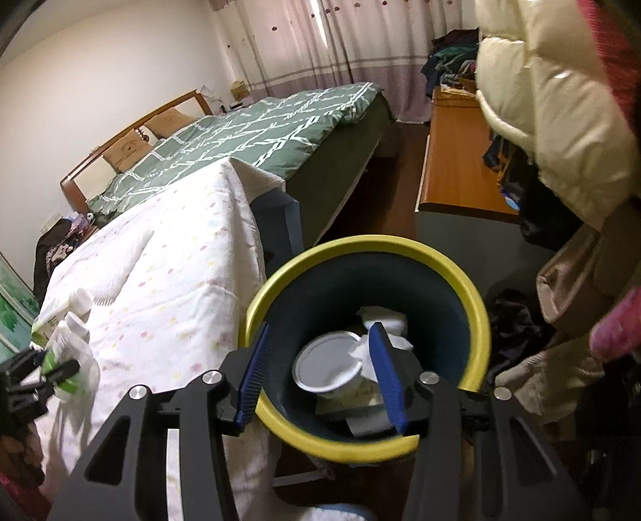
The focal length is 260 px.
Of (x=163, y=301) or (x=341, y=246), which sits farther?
(x=341, y=246)

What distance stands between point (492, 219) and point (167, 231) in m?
0.607

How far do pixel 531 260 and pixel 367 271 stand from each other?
46.3cm

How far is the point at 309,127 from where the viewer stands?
989 millimetres

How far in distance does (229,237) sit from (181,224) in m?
0.110

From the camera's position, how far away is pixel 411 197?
1.555 m

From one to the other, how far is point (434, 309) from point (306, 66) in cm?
307.4

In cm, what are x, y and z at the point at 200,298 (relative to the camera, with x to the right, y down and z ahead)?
(-11.2, 3.5, 21.7)

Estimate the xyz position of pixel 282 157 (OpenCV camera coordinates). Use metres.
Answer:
(-0.131, -0.361, 0.839)

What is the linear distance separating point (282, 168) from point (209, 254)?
0.615m

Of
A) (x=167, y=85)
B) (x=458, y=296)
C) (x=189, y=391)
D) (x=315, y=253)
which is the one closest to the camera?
(x=189, y=391)

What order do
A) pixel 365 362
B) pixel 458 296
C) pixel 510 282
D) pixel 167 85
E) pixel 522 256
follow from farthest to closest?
pixel 167 85 > pixel 510 282 > pixel 522 256 > pixel 365 362 > pixel 458 296

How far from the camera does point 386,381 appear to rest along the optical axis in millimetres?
85

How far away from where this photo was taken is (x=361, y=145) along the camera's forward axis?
1.339 meters

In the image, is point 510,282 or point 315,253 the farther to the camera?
point 510,282

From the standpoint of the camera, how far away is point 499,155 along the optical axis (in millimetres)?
508

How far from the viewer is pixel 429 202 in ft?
1.669

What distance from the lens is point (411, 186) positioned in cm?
163.8

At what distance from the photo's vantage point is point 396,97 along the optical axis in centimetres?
220.4

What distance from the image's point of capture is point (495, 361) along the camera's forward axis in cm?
46.6

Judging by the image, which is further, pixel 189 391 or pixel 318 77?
pixel 318 77

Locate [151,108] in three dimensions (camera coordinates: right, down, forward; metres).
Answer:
(-1.814, -1.651, 1.946)

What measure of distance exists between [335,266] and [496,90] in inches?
11.97
